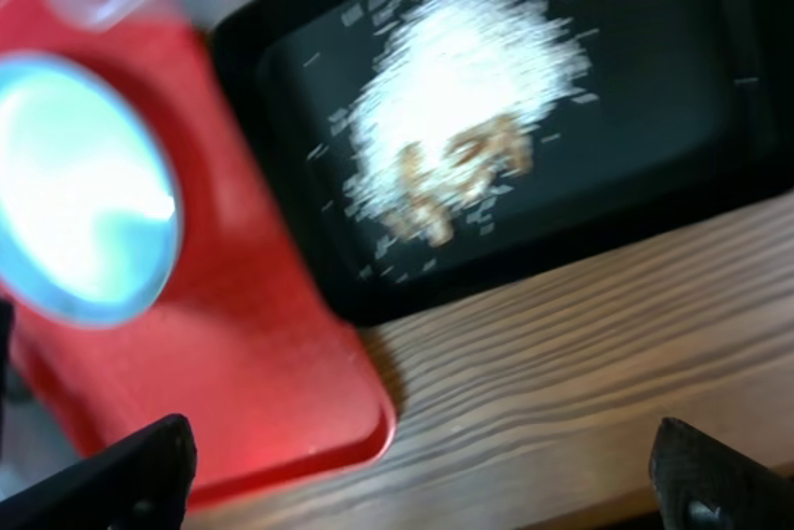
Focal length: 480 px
| the black tray at x=699, y=137 L-R distance from jaws (metres; use signs: + is left) | -0.148 |
| Cam view up-or-down from the gripper's centerline for the black tray at x=699, y=137 | up |
| fingertip plane to the black tray at x=699, y=137 (metres) | 0.189 |
